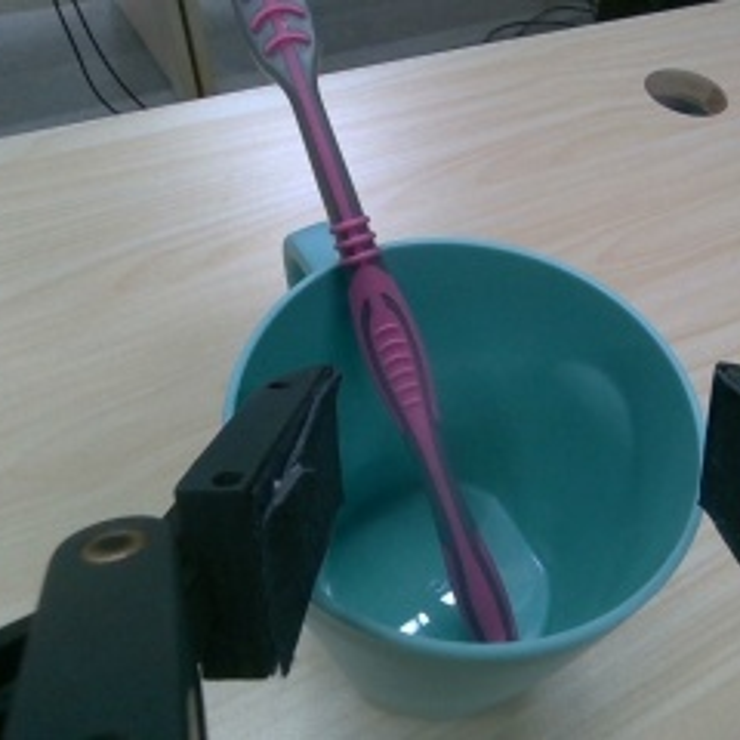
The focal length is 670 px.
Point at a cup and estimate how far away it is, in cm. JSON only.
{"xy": [578, 371], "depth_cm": 15.8}
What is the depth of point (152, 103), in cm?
139.7
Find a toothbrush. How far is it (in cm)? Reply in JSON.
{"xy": [402, 328], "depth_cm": 14.1}
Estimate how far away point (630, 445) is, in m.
0.149
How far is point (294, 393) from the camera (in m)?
0.090
